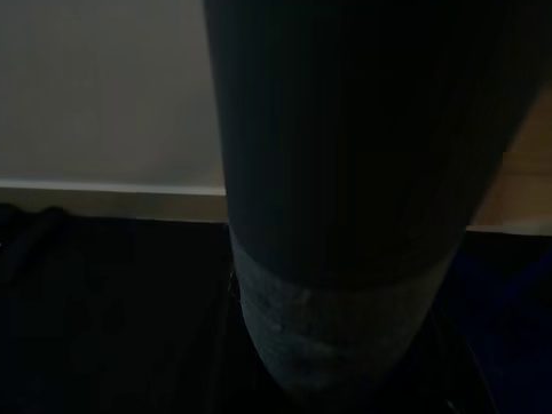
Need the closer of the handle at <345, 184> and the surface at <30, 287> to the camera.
The handle at <345, 184>.
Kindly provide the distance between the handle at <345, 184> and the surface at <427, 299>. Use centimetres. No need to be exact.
About 2 centimetres.
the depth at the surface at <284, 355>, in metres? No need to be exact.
About 0.06 metres.
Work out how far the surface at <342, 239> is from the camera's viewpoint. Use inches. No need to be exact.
About 2 inches.
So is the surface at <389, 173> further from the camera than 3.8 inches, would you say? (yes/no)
No.
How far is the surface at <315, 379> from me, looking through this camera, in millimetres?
About 64 millimetres.
